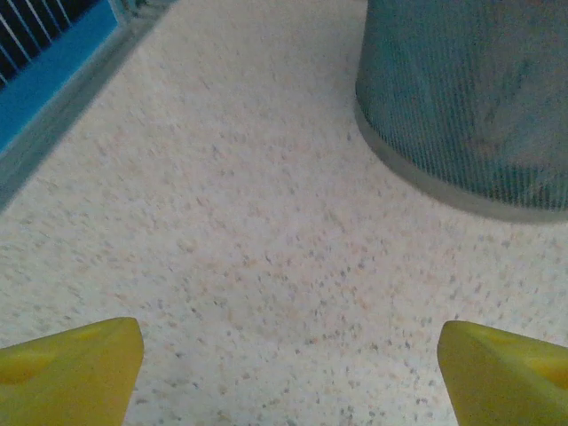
Question: Can you tell if the point at (359, 277) is more than 17 in away from the camera? Reply YES or NO.
Answer: NO

Question: Range to the point at (80, 211)? Use a full sentence.
Answer: From the lens, the point at (80, 211) is about 8.9 in away.

Question: So how far away from us is the point at (353, 264) in this picture? Use a full sentence.
Answer: From where the picture was taken, the point at (353, 264) is about 8.1 in away.

Question: How far away does the point at (233, 178) sit from the point where this was shot? Use a full sentence.
Answer: The distance between the lens and the point at (233, 178) is 9.6 in.

Question: From where this photo was taken, how far away is the point at (416, 169)? Use a full sentence.
Answer: From where the picture was taken, the point at (416, 169) is about 8.9 in away.

Question: Give me the range from the camera to the point at (380, 47). Use a full sentence.
Answer: The point at (380, 47) lies at roughly 8.3 in from the camera.

Question: I'd like the distance from the camera to the point at (264, 271). Use a full sentence.
Answer: From where the picture was taken, the point at (264, 271) is about 8.0 in away.

